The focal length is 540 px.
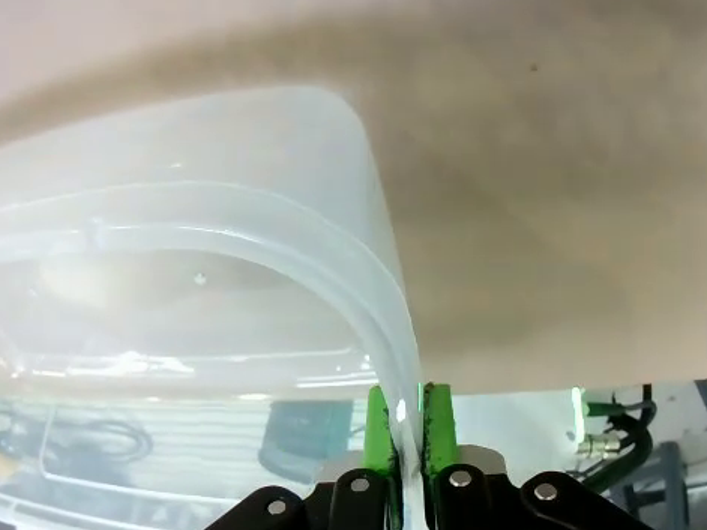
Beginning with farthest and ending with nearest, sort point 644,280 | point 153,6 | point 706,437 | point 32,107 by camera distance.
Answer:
point 706,437
point 644,280
point 32,107
point 153,6

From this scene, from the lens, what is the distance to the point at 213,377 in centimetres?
28.2

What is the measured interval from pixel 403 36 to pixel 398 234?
0.08m

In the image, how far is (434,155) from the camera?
181 millimetres

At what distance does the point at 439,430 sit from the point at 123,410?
25.3cm

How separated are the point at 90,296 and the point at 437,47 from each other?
8.15 inches

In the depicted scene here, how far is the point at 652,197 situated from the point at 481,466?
0.415ft

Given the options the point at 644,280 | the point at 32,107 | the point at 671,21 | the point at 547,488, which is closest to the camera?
the point at 547,488

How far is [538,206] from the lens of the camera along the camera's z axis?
0.19m

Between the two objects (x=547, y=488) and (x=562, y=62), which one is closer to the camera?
(x=547, y=488)

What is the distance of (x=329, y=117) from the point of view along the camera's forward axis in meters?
0.17

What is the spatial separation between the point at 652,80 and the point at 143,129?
167 mm

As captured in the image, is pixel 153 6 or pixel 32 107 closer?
pixel 153 6

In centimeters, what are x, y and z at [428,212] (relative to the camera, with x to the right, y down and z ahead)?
(2.7, -1.9, 19.8)

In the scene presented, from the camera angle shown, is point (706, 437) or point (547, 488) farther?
point (706, 437)

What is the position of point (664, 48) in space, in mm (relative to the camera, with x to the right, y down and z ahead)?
(94, -69, 140)

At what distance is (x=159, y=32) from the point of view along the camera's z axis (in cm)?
16.0

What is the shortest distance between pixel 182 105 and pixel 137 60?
0.02m

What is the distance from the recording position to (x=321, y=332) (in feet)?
0.82

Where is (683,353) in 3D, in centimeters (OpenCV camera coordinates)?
(16.4, 4.3, 23.5)

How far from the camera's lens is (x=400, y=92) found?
167mm

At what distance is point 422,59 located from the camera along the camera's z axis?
15.8 centimetres

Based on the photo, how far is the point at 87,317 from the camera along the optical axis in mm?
271
